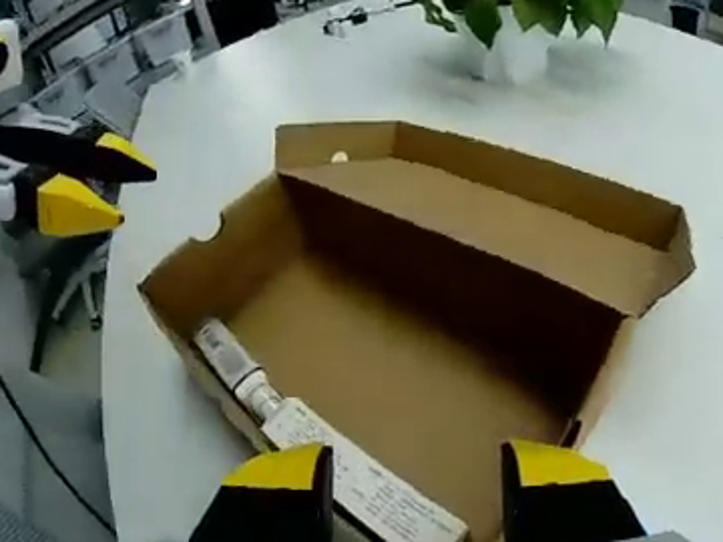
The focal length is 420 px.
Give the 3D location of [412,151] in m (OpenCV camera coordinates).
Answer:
(0.051, -0.123, 0.422)

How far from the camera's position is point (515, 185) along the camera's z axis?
351mm

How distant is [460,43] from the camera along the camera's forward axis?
74.4 centimetres

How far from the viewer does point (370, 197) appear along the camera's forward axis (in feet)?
0.967

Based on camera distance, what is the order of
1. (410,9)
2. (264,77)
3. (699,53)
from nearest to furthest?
(699,53), (264,77), (410,9)

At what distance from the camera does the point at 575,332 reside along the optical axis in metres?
0.204

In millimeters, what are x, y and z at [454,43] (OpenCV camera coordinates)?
(177, -462, 753)

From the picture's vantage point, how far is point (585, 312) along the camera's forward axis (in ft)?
0.627

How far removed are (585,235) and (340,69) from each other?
2.197 feet

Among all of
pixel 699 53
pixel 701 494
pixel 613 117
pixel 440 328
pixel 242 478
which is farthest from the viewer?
pixel 699 53

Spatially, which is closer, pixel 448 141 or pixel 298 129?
pixel 298 129

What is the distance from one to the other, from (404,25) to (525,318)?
965 mm

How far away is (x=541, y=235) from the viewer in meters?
0.259

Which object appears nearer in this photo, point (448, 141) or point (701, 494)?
point (701, 494)

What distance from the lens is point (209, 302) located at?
0.340 meters

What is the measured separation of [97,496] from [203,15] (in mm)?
2179

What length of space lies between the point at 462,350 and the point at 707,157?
1.215 feet

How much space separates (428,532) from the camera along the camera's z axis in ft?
0.501

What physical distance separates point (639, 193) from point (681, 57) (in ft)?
1.819

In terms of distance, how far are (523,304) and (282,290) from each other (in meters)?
0.217

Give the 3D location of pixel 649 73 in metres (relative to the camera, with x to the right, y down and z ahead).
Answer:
(0.450, -0.319, 0.505)

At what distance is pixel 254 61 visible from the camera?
1.066 metres

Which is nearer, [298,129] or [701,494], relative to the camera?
[701,494]
